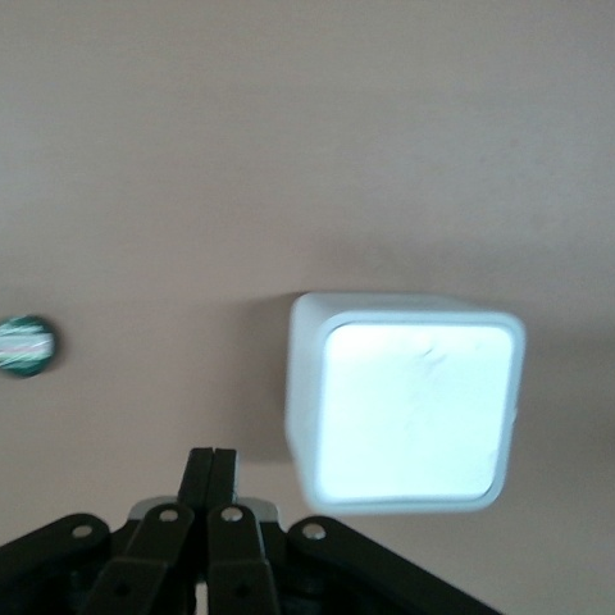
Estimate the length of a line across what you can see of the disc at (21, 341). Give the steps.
True span ≈ 5.1 cm
Endpoints: (21, 317), (21, 377)
Span in the image = 377 - 317 = 60 px
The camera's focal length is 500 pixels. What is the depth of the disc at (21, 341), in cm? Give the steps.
Distance = focal length * true span / span in the image = 500 * 5.1 / 60 = 42.5 cm
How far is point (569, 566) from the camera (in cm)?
52.3
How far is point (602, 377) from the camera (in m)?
0.482
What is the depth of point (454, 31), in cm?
40.7
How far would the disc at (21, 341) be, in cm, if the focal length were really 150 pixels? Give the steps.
Distance = focal length * true span / span in the image = 150 * 5.1 / 60 = 12.8 cm
